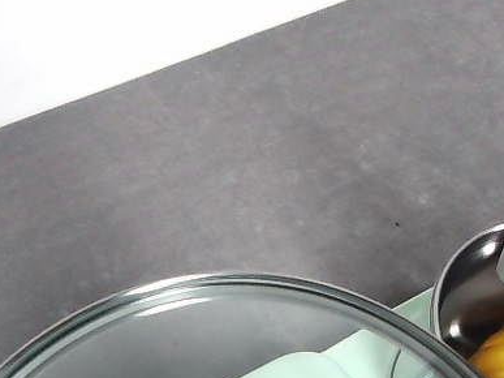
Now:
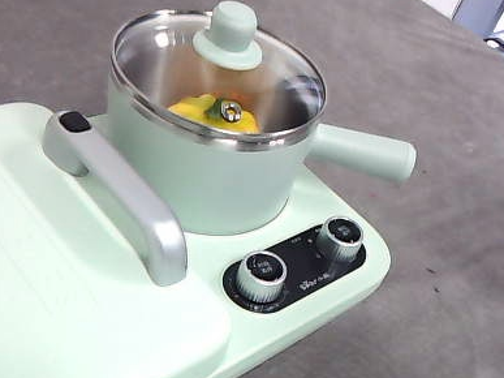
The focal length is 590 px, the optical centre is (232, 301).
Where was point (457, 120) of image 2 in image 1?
out of view
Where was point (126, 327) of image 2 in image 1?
out of view
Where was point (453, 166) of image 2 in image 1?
out of view
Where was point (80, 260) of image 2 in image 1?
out of view
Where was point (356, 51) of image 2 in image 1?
out of view
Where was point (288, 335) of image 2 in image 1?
out of view
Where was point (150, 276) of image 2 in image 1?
out of view
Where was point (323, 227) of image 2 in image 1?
out of view
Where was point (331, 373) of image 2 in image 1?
out of view
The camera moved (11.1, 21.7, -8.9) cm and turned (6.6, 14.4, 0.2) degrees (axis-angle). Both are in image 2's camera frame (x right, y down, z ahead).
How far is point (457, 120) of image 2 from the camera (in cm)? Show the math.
Same point in image 1: out of view, so can't triangulate
Depth ~ 75.3 cm
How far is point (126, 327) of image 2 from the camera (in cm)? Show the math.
Same point in image 1: out of view, so can't triangulate
Depth ~ 33.2 cm
